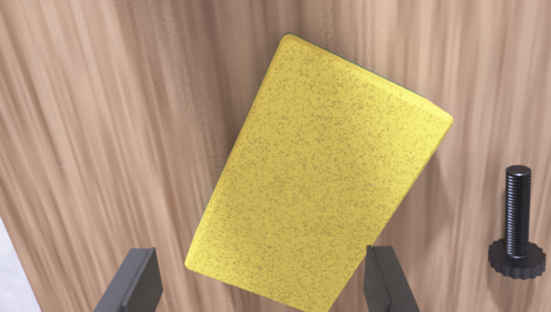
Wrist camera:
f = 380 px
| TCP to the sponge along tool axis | 2 centimeters |
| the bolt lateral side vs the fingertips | right |
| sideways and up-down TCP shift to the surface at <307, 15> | right: 2 centimeters / up: 8 centimeters |
